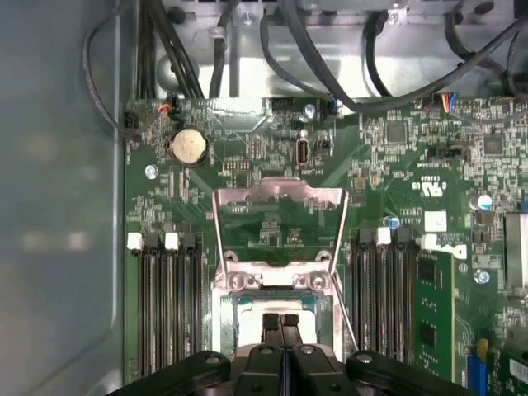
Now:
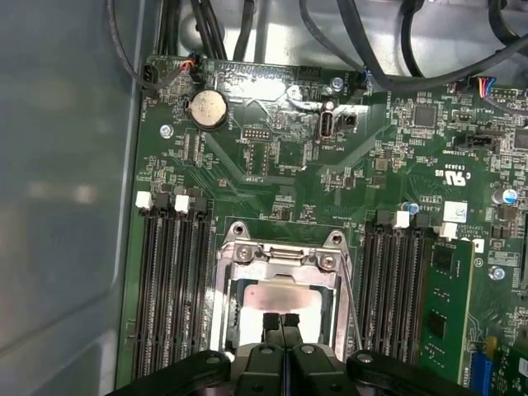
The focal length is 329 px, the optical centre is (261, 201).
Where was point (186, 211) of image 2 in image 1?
[176, 248]
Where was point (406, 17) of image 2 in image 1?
[369, 41]
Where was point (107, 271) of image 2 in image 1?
[105, 312]
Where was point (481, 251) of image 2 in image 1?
[464, 257]
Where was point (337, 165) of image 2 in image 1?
[317, 188]
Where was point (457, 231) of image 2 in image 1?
[439, 240]
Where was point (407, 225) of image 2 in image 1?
[388, 241]
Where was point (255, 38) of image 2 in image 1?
[228, 73]
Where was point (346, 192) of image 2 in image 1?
[328, 213]
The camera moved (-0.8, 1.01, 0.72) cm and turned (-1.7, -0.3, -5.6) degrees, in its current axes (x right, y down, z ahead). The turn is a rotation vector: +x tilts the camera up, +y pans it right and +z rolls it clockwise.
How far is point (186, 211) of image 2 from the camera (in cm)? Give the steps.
Match in image 1: (176, 248)
Lens distortion: small
Corrected for the turn = (176, 248) rotated by (1.7, 0.3, 5.6) degrees = (174, 230)
Shift in y = 230 - 211 = 19 px
Pixels from centre = 230 - 201 = 29 px
Depth = (focal length · move down - pixels from centre · move ahead) / shift = (329 · 1.01 - 29 · 0.72) / 19 = (332.29 - 20.88) / 19 = 311.41 / 19 = 16.4 cm
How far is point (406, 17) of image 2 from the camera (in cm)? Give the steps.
Match in image 1: (369, 41)
Lens distortion: small
Corrected for the turn = (369, 41) rotated by (1.7, 0.3, 5.6) degrees = (388, 40)
Shift in y = 40 - 17 = 23 px
Pixels from centre = 40 - 201 = -161 px
Depth = (focal length · move down - pixels from centre · move ahead) / shift = (329 · 1.01 - (-161) · 0.72) / 23 = (332.29 - (-115.92)) / 23 = 448.21 / 23 = 19.5 cm
